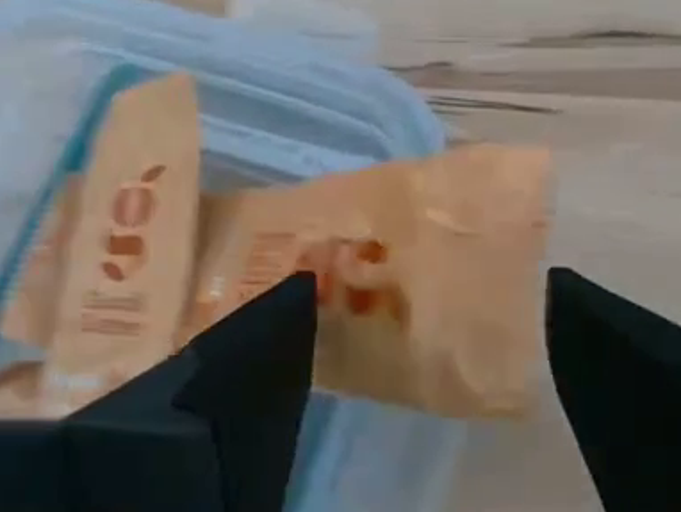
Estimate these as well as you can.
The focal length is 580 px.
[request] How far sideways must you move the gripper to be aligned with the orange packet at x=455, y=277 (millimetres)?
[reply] 3 millimeters right
